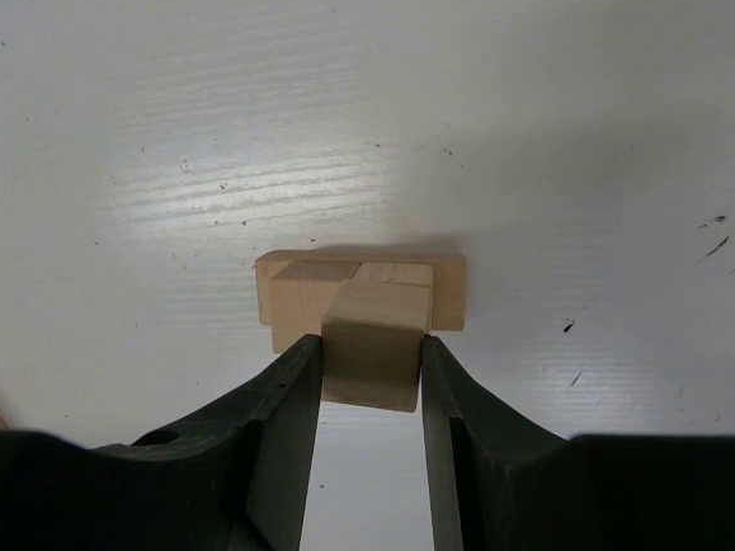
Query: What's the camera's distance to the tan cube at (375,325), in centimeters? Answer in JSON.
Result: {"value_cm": 14.6}
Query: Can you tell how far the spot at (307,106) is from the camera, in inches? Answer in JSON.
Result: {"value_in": 8.2}
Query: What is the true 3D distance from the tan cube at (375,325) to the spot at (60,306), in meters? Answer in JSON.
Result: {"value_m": 0.186}
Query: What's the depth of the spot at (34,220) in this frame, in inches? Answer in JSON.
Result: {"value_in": 9.5}
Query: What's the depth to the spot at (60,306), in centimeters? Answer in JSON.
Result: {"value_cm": 25.1}
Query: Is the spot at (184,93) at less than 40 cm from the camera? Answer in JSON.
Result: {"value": true}
